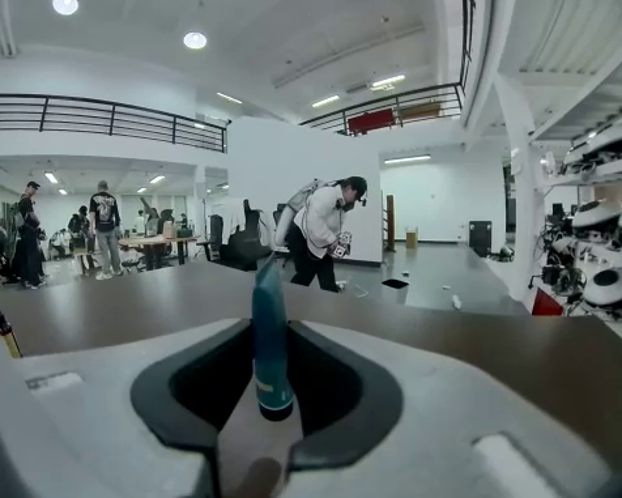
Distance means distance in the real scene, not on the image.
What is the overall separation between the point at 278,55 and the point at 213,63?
1.997 metres

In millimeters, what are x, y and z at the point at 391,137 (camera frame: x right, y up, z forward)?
(1902, 2438, 4006)

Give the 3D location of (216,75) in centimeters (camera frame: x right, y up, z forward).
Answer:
(-259.1, 510.8, 403.0)

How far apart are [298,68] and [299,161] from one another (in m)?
4.367

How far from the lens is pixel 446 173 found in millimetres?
4421

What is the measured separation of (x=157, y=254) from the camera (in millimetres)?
1979

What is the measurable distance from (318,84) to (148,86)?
5.705 metres

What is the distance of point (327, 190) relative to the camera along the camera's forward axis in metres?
1.634

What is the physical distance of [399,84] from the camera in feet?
18.394

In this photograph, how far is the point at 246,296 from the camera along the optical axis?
455 mm

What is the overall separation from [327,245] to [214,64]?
6.313 m

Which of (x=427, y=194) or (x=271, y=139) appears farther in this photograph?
(x=427, y=194)

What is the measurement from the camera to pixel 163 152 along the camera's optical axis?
332.4cm

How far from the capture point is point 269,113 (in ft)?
20.049

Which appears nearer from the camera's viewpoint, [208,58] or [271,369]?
[271,369]

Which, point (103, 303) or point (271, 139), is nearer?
point (103, 303)

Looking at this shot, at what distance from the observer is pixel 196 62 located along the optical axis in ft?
11.064

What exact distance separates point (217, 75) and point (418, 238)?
24.209ft

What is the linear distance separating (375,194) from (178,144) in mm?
4463

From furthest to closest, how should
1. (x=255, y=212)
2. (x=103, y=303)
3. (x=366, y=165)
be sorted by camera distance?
(x=366, y=165) → (x=255, y=212) → (x=103, y=303)

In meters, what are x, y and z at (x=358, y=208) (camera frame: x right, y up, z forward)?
(0.833, 0.684, 3.373)

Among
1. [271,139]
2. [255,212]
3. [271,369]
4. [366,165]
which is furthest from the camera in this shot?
[271,139]

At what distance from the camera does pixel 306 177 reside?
12.014 feet
